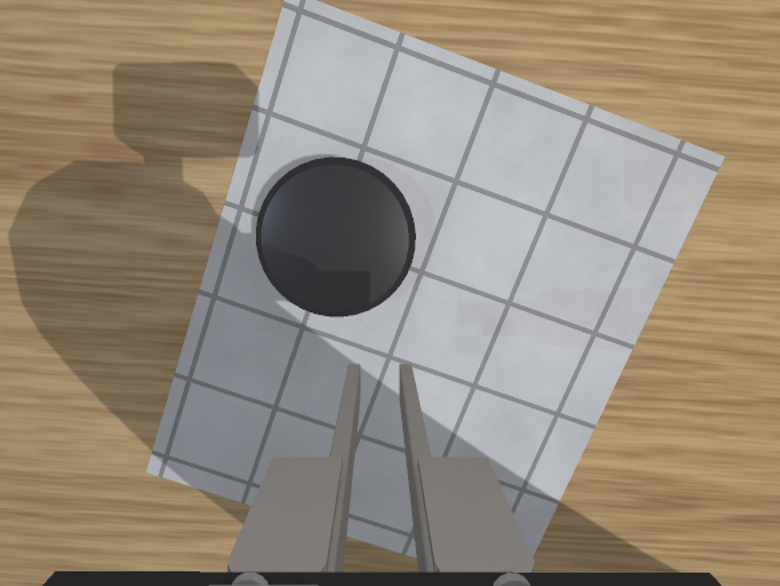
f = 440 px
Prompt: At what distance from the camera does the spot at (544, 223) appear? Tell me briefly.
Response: 26.1 cm from the camera.

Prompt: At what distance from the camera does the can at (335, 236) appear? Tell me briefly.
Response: 22.8 cm from the camera.

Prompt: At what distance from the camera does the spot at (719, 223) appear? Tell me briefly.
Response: 26.3 cm from the camera.

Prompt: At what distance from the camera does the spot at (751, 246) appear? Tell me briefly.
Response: 26.6 cm from the camera.

